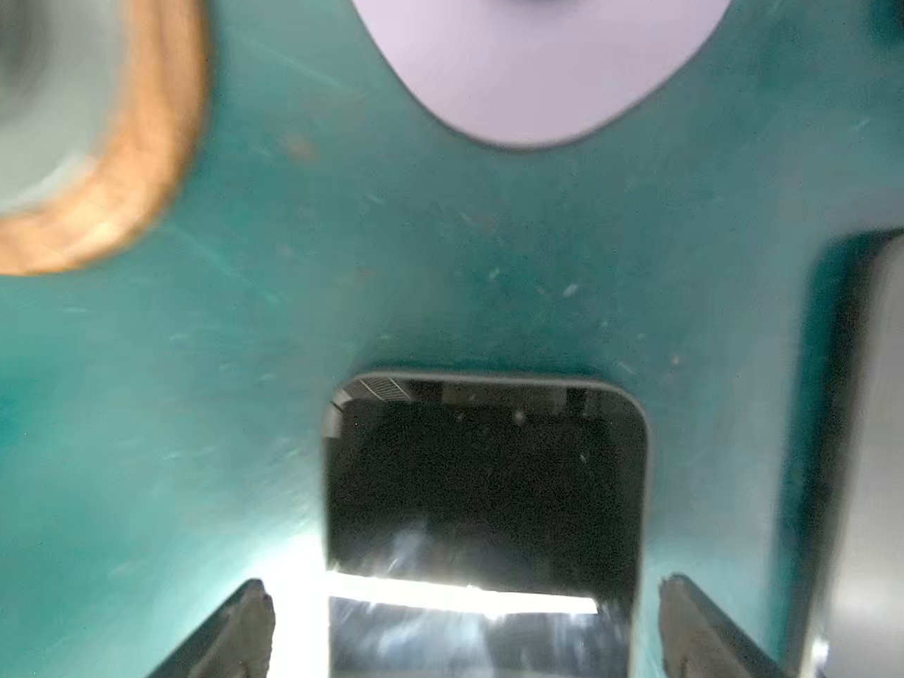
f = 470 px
Q: In this image, is the phone stand near (536, 53) less than 20 cm from the tips of the fingers?
A: yes
